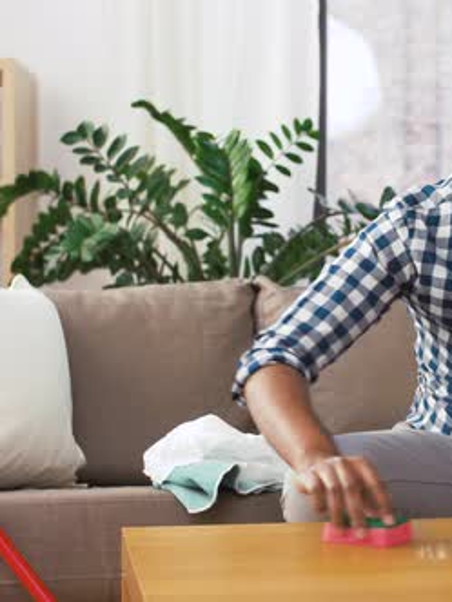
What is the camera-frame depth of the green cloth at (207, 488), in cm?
211.9
